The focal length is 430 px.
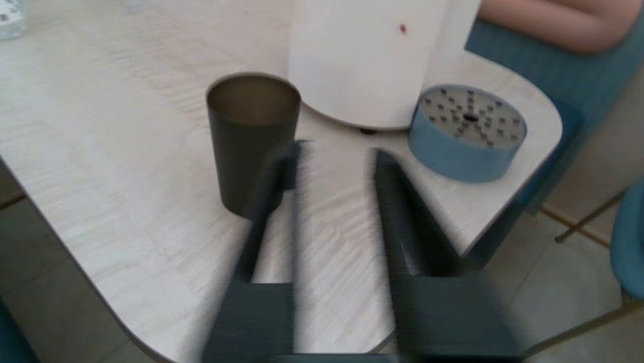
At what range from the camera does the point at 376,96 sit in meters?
0.473

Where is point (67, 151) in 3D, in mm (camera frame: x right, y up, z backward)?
(-278, 33, -449)

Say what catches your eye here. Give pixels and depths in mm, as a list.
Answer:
- cup [250,139]: 331 mm

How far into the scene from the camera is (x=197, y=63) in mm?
629

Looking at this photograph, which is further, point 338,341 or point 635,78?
point 635,78

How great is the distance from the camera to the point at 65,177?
1.375 ft

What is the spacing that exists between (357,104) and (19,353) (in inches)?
21.99

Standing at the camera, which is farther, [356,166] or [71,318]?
[71,318]

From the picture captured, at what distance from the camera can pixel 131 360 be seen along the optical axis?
3.313 feet

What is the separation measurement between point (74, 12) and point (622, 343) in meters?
1.600

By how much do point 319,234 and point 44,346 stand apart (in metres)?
0.974

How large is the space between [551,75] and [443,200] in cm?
105.8

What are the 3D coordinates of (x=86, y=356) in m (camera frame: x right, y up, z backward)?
(-0.570, -0.423, -1.004)

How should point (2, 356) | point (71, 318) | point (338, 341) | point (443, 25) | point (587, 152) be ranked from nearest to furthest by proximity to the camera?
point (338, 341)
point (443, 25)
point (2, 356)
point (71, 318)
point (587, 152)

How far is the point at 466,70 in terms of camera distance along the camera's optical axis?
2.331 ft

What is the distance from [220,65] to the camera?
2.088 feet

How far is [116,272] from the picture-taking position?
347 millimetres

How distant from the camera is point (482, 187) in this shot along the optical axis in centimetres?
49.2
